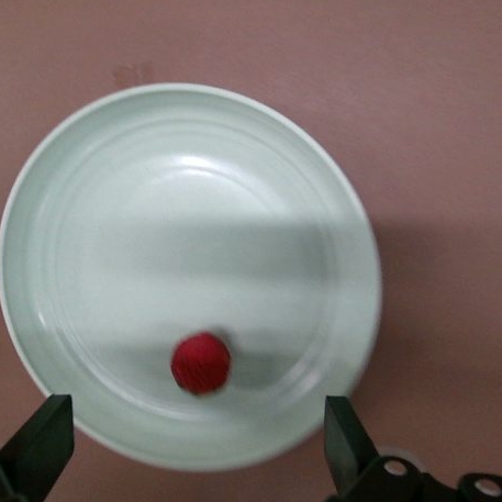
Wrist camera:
The width of the red strawberry near 202,356 is 32 millimeters.
Seen from the camera, the plate near 177,211 lies at a depth of 226 millimeters.
